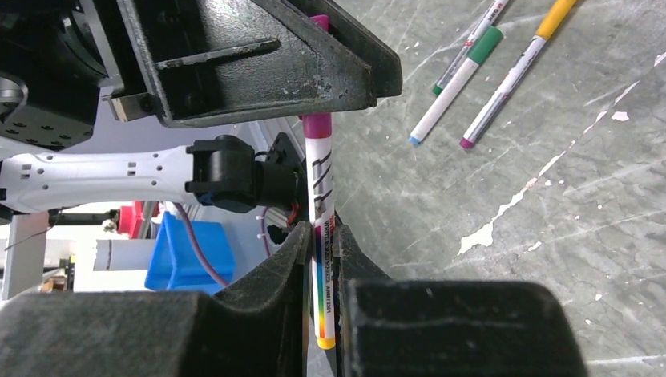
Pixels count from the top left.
What's the camera depth reading for point <432, 200>? I need it in m. Leave out the unit. 0.330
Please report the distance between the lens and point <270, 154>. I need it in m. Leave out the unit. 0.574
Given point <273, 79> and point <61, 278>, return the one closer to the camera. point <273, 79>
